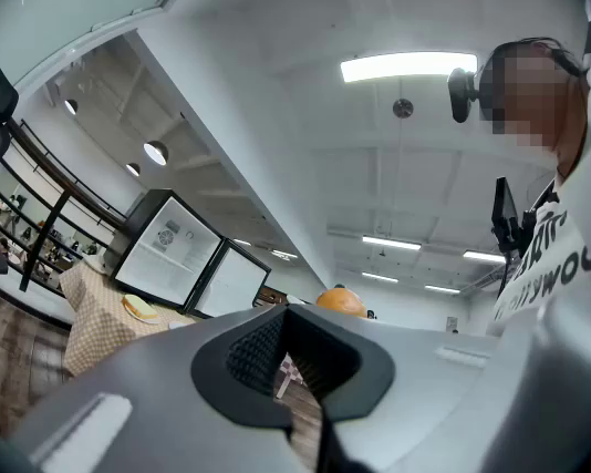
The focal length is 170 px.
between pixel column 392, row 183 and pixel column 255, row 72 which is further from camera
Pixel column 392, row 183 is deeper.
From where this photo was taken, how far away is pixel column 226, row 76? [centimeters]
138cm or so.
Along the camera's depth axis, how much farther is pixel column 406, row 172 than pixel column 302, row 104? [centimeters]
The gap is 37cm.
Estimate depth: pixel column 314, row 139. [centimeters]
Depth: 299cm.
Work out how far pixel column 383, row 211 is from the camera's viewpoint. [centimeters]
Estimated at 397cm.
